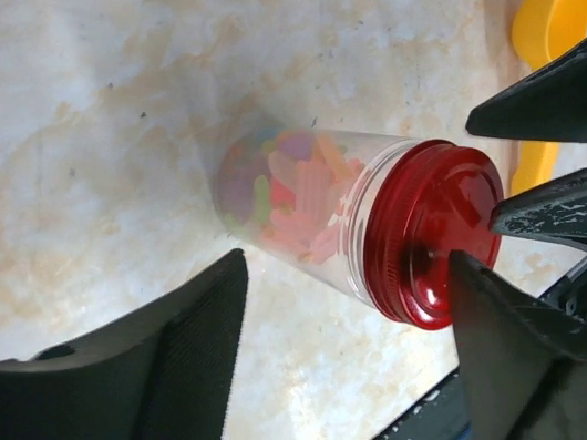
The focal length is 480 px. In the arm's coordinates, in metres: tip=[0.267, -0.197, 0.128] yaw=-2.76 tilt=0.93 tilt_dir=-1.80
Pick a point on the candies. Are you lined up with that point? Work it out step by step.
Candies: pixel (291, 195)
Spot straight below the gripper: (337, 258)
Error right in the image: about 0.004 m
Error up in the image: about 0.017 m
Image right, in the arm's axes = (cos(yaw), sin(yaw)) = (cos(-2.76), sin(-2.76)) = (-0.928, -0.372)
Image up, in the arm's axes = (-sin(yaw), cos(yaw)) = (0.372, -0.928)
Move = error right * image right + error up * image up = 0.004 * (-0.928, -0.372) + 0.017 * (0.372, -0.928) = (0.003, -0.017) m
New position = tip + move = (0.267, -0.197) + (0.003, -0.017) = (0.270, -0.214) m
Distance to move = sqrt(0.003^2 + (-0.017)^2) = 0.017 m
Lined up (within 0.02 m)? 0.017 < 0.02, so yes
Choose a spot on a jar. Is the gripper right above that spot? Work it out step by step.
Jar: pixel (359, 217)
Spot straight below the gripper: (337, 258)
Error right in the image: about 0.005 m
Error up in the image: about 0.014 m
Image right, in the arm's axes = (cos(yaw), sin(yaw)) = (cos(-2.76), sin(-2.76)) = (-0.928, -0.372)
Image up, in the arm's axes = (-sin(yaw), cos(yaw)) = (0.372, -0.928)
Move = error right * image right + error up * image up = 0.005 * (-0.928, -0.372) + 0.014 * (0.372, -0.928) = (0.001, -0.015) m
New position = tip + move = (0.267, -0.197) + (0.001, -0.015) = (0.268, -0.212) m
Distance to move = sqrt(0.001^2 + (-0.015)^2) = 0.015 m
Lined up (within 0.02 m)? 0.015 < 0.02, so yes
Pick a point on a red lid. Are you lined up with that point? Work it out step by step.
Red lid: pixel (435, 235)
Spot straight below the gripper: (337, 258)
Error right in the image: about 0.023 m
Error up in the image: about 0.008 m
Image right, in the arm's axes = (cos(yaw), sin(yaw)) = (cos(-2.76), sin(-2.76)) = (-0.928, -0.372)
Image up, in the arm's axes = (-sin(yaw), cos(yaw)) = (0.372, -0.928)
Move = error right * image right + error up * image up = 0.023 * (-0.928, -0.372) + 0.008 * (0.372, -0.928) = (-0.018, -0.016) m
New position = tip + move = (0.267, -0.197) + (-0.018, -0.016) = (0.249, -0.213) m
Distance to move = sqrt((-0.018)^2 + (-0.016)^2) = 0.024 m
Lined up (within 0.02 m)? 0.024 >= 0.02, so no
